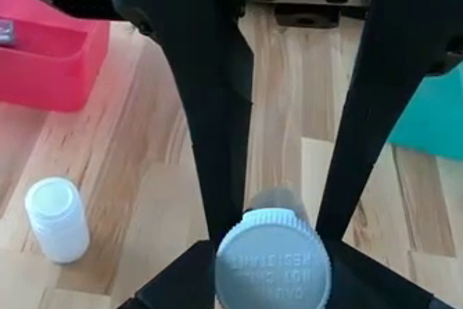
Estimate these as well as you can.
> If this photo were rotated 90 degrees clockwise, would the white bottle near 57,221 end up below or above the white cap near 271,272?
above
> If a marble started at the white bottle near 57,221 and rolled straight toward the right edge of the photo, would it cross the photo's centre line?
yes
